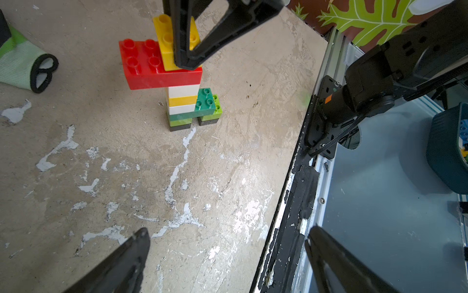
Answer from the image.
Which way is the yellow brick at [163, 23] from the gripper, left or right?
Left, judging by the image.
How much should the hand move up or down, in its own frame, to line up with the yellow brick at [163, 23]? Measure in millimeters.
You'd move 107 millimeters up.
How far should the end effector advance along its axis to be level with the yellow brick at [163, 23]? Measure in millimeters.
84 millimeters from the fingertips.
